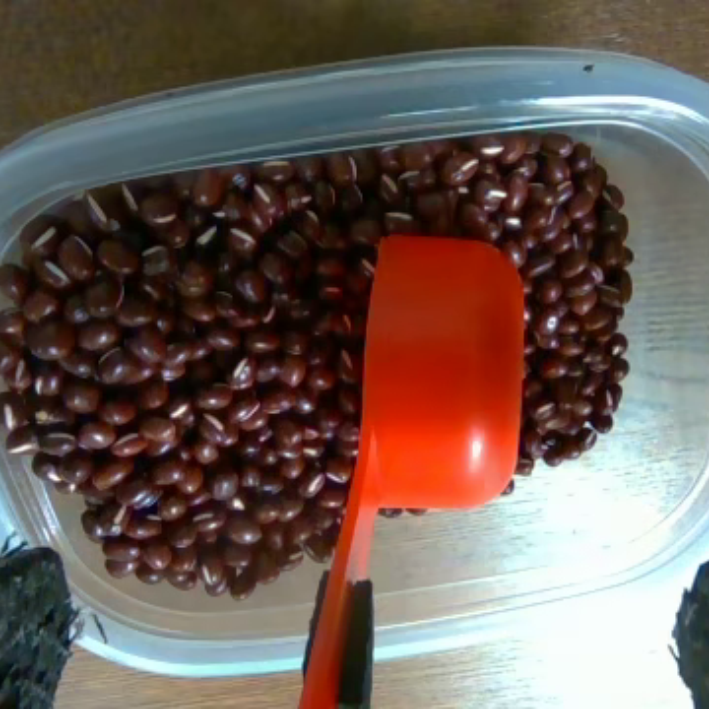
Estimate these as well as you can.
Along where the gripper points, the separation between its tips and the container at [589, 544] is 4.3 in.
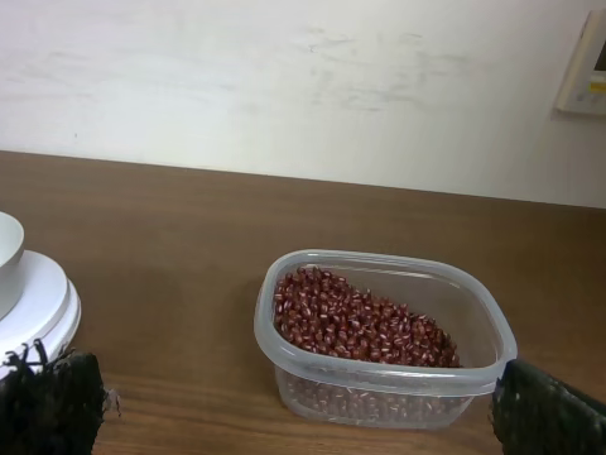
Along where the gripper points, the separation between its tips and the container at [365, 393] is 4.3 in.
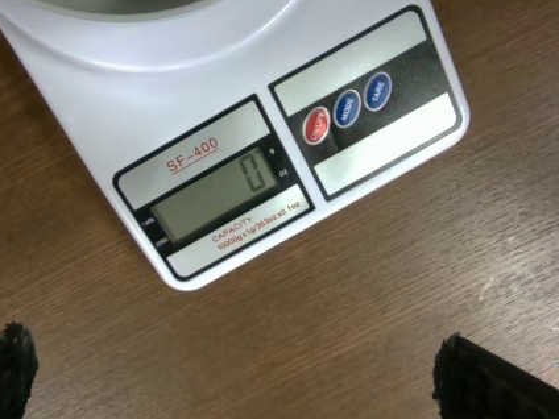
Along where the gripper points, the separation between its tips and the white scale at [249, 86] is 4.0 in.
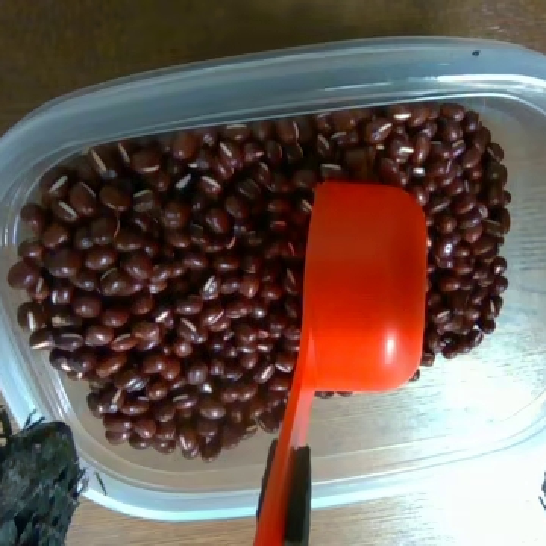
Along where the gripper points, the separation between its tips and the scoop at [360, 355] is 1.2 in.
